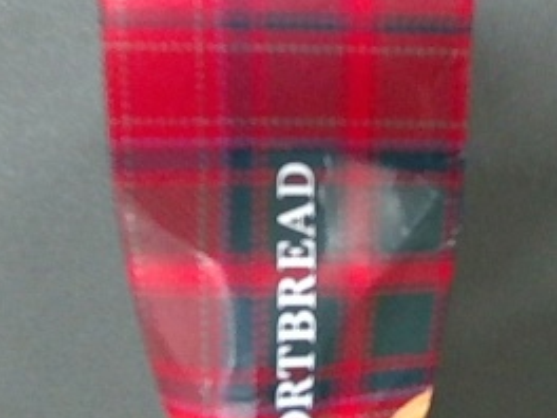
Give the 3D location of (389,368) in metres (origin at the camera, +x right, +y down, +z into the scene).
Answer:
(0.014, 0.020, 0.100)

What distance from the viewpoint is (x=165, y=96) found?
3.60 inches

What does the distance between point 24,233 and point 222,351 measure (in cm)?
12.4

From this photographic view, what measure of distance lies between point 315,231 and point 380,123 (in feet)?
0.047

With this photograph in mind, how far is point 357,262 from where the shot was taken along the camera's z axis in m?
0.096

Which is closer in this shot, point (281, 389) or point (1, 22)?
point (281, 389)

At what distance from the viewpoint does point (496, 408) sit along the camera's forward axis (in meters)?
0.207

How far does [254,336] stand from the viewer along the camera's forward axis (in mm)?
96

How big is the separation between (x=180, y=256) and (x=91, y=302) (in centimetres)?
12.1

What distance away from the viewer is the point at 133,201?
95 millimetres

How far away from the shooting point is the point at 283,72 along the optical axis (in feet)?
0.297

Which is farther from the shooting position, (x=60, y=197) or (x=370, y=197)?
(x=60, y=197)

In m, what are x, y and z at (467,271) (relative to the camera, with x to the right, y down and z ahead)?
(0.047, 0.016, 0.201)

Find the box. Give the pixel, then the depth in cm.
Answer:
[302,324], 9.6 cm

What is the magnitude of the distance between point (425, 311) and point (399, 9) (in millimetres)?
36

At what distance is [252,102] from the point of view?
0.091 metres

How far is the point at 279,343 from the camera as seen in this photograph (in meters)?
0.096
